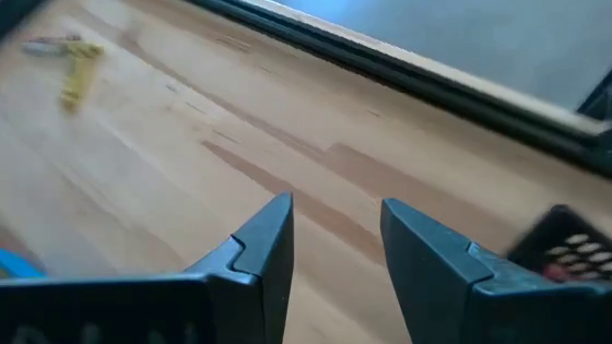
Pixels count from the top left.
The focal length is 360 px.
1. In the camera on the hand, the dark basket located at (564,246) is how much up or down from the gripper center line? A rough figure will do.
In the gripper's frame, the dark basket sits relative to its pointing line, up or down, at 8 centimeters down.
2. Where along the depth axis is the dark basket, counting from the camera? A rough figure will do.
The dark basket has a depth from the camera of 22 centimeters.
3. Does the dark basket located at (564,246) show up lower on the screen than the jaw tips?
Yes.
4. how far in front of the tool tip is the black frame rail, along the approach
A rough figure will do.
The fingertips would draw level with the black frame rail after a forward move of 13 centimeters.
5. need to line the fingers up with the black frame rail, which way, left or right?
Relative to the gripper, the black frame rail is on the right.
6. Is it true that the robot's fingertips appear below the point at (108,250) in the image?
No.
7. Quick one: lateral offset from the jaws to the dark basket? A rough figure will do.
The lateral move that lines the hand up with the dark basket is 14 centimeters to the right.
